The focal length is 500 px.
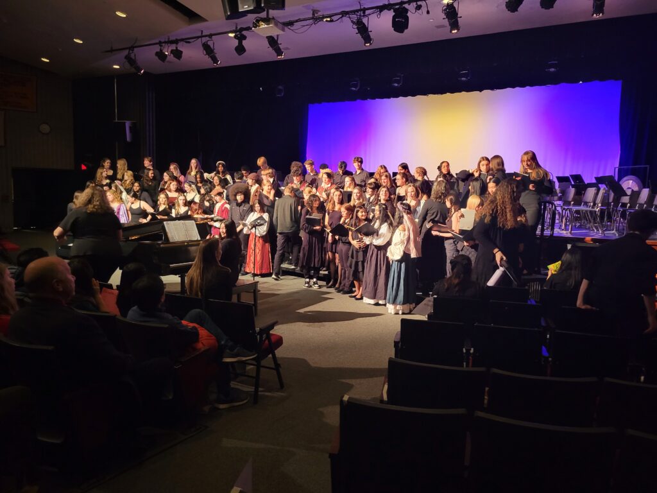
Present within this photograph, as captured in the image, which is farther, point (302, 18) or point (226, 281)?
point (302, 18)

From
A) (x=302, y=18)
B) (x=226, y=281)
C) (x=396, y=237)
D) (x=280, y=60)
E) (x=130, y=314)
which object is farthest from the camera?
(x=280, y=60)

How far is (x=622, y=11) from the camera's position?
923 cm

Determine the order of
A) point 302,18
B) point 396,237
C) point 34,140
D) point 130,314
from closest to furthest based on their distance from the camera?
1. point 130,314
2. point 396,237
3. point 302,18
4. point 34,140

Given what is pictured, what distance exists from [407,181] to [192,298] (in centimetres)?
553

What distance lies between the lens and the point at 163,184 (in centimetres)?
1171

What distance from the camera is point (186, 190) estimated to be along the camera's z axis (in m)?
11.3

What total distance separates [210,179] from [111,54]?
5.01 m

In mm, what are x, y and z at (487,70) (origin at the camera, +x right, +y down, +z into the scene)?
(3612, -3991, 11484)

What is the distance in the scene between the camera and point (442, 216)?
25.3 ft

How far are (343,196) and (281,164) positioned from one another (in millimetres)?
7129

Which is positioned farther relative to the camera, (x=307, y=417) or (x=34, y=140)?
(x=34, y=140)

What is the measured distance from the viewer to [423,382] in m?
2.65

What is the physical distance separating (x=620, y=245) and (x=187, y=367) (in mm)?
3353

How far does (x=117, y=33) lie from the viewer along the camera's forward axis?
12.1m

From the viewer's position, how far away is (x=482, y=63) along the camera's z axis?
1073 centimetres

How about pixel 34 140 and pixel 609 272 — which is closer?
pixel 609 272

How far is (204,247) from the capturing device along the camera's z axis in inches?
181

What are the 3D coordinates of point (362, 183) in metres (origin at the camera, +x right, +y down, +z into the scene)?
(0.68, -1.27, 10.27)

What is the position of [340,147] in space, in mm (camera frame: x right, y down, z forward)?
(345, -2866, 14695)

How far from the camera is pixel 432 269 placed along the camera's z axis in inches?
315

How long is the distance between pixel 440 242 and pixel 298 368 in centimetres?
393

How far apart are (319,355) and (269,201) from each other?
16.8 ft
